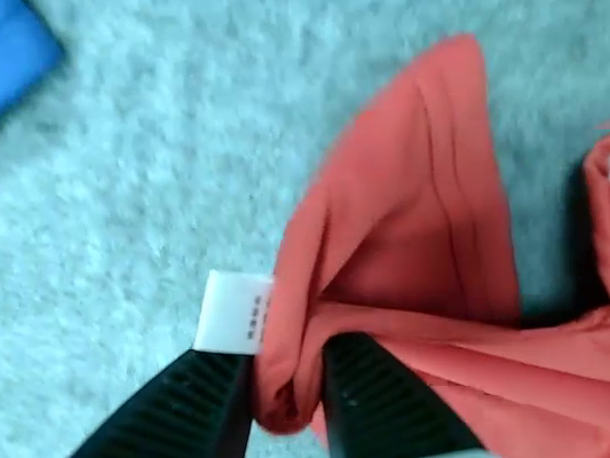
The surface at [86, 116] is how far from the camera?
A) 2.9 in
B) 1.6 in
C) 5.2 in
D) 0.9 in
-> C
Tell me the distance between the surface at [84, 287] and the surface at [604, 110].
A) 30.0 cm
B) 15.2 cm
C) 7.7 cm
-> B
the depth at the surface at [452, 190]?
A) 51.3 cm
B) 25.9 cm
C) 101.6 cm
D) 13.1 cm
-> D
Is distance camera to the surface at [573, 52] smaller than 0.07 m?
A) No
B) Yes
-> A
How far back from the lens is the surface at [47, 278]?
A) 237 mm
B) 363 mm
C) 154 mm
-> C
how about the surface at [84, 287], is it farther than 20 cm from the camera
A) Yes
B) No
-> B
